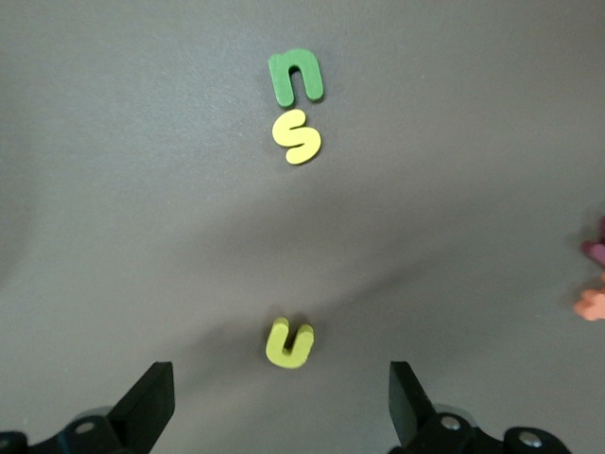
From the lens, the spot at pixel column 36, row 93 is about 0.172 m away.
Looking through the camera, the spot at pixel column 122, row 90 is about 0.174 m away.
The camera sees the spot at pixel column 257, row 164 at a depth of 0.184 m.
